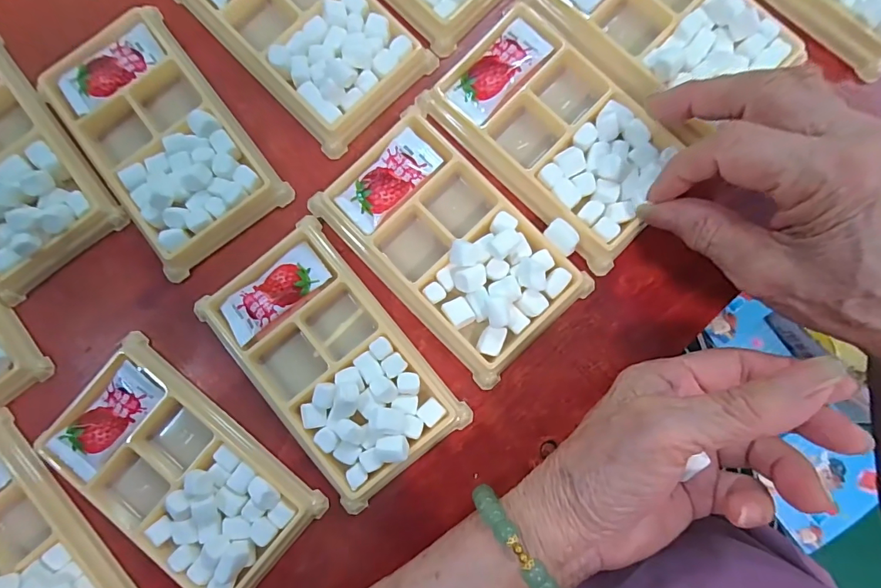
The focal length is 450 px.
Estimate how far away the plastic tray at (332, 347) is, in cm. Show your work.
Opposite edges: (250, 265), (412, 463)
Actual size ≈ 13.0 cm
Size in the image = sqrt((412 - 250)^2 + (463 - 265)^2) = 256 px
Distance from the camera = focal length * actual size / size in the image = 450 * 13.0 / 256 = 22.9 cm
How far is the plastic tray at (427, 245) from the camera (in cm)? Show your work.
Opposite edges: (364, 153), (538, 335)
Actual size ≈ 12.8 cm
Size in the image = sqrt((538 - 364)^2 + (335 - 153)^2) = 252 px
Distance from the camera = focal length * actual size / size in the image = 450 * 12.8 / 252 = 22.9 cm
